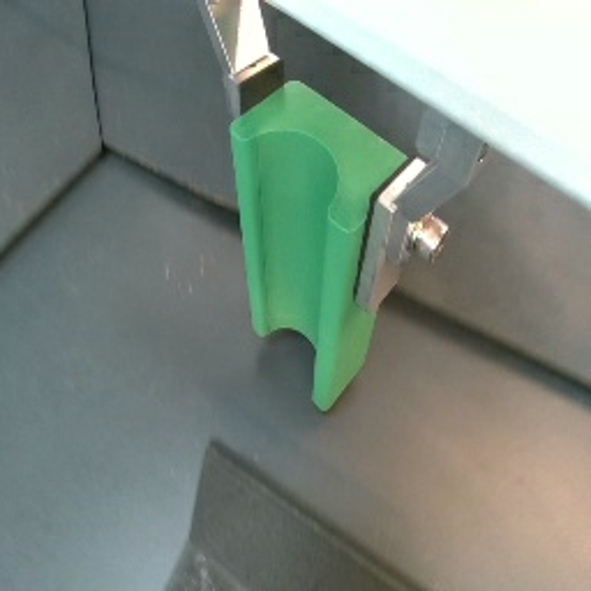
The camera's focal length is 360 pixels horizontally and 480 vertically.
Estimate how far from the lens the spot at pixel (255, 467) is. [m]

0.190

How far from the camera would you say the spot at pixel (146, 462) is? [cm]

19.2

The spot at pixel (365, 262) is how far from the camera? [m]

0.128

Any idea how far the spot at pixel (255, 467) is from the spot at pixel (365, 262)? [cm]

10.8

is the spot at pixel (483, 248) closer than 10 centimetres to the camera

no

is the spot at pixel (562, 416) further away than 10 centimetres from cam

yes

